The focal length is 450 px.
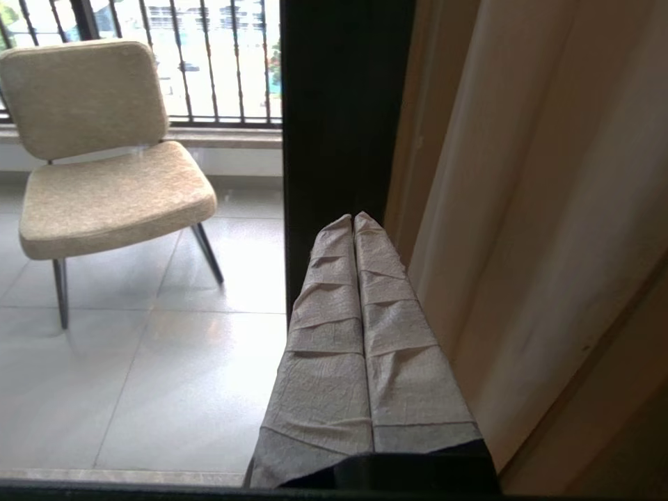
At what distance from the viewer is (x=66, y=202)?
1.445 meters

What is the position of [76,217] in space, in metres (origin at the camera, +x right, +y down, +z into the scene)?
(-0.825, -0.104, 1.393)

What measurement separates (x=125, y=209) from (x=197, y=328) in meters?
0.478

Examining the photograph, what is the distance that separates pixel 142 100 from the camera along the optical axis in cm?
166.8

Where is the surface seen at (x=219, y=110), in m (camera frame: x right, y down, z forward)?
(-0.530, -0.642, 2.059)

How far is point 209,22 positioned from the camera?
5.997 ft

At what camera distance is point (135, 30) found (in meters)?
1.869

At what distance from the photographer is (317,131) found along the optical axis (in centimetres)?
47.9

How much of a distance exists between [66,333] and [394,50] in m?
1.575

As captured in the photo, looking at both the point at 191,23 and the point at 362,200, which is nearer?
the point at 362,200

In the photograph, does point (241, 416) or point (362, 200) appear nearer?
point (362, 200)

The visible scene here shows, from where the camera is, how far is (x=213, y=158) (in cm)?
208.9

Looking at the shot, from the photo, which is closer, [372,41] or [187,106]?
[372,41]

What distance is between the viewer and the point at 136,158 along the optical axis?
1692 mm

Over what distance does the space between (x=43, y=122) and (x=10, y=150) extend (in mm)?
696

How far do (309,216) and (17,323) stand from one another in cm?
153.1

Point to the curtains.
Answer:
[564, 209]

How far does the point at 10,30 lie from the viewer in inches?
73.25
